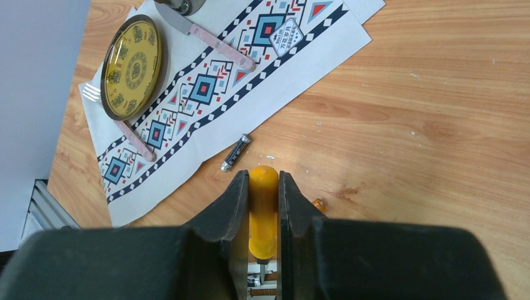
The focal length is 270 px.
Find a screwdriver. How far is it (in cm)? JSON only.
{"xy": [264, 200], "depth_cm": 12.6}
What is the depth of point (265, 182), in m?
0.126
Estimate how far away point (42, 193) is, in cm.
56.3
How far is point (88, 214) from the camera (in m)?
0.432
